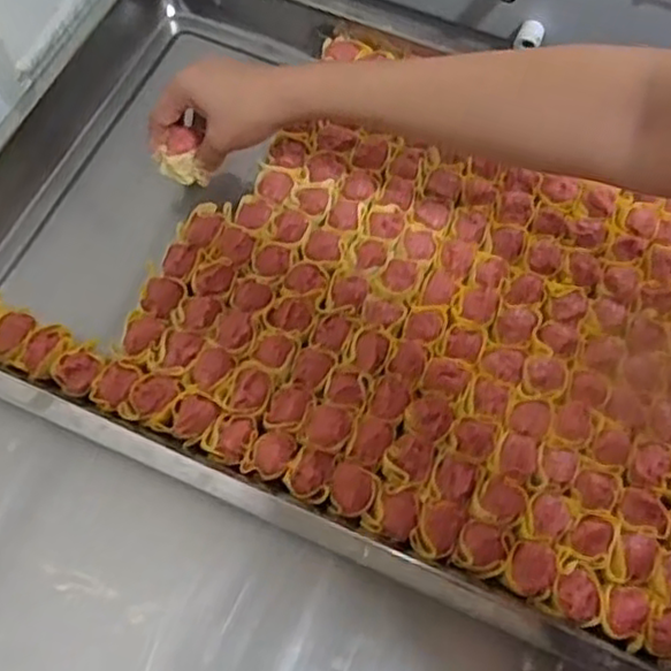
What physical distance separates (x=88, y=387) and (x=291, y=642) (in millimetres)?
207

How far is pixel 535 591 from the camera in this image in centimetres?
46.8

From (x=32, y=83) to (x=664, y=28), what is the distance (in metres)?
0.519

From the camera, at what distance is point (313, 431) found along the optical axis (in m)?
0.502

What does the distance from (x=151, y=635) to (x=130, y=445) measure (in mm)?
117

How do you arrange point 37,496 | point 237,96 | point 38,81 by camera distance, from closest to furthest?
point 237,96
point 37,496
point 38,81

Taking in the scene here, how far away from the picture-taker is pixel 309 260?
543 millimetres

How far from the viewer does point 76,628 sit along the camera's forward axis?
504 millimetres

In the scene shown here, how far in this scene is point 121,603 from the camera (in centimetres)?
50.5

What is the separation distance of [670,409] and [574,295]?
9.9 cm

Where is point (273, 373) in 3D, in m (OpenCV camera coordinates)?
(-0.041, 0.024, 0.515)

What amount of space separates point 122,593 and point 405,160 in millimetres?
354

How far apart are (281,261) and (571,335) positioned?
21.0 cm

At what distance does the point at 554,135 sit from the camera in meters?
0.387

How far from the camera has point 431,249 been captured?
1.786 ft

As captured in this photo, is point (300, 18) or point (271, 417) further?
point (300, 18)

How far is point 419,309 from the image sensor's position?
1.746 feet

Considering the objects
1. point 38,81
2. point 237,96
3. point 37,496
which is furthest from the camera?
point 38,81

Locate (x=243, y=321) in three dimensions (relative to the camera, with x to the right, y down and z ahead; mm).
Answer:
(-62, -11, 526)

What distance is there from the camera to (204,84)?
487 mm

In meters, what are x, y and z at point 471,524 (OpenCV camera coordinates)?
(0.085, 0.115, 0.479)

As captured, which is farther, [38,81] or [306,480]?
[38,81]
